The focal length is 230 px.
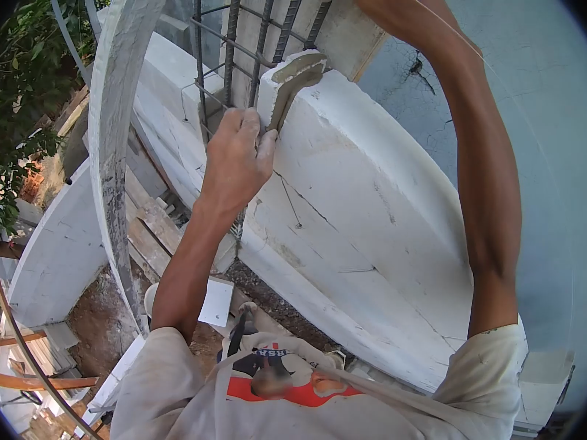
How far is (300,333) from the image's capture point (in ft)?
9.634

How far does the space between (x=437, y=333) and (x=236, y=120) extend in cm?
63.4

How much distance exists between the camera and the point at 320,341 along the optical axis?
9.898 ft

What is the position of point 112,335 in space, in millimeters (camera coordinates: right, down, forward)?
(-2988, 1927, 2455)

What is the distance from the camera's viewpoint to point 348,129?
9.53 inches

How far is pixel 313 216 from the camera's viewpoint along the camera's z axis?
0.449m

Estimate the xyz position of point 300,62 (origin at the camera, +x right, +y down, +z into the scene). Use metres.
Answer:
(0.008, -0.179, 0.212)

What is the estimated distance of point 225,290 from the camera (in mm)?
1183

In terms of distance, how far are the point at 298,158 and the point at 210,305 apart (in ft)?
3.673

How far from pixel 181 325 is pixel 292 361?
0.609 ft

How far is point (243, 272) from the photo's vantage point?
3.044 metres

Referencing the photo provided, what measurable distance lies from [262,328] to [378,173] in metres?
1.342

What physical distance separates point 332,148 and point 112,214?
29.9 centimetres

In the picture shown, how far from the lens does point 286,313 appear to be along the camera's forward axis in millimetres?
3056

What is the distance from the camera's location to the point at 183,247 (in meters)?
0.272

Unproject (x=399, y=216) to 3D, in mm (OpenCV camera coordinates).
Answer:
(139, -4, 274)

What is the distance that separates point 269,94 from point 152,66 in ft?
1.654

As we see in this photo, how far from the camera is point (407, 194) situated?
24.1cm
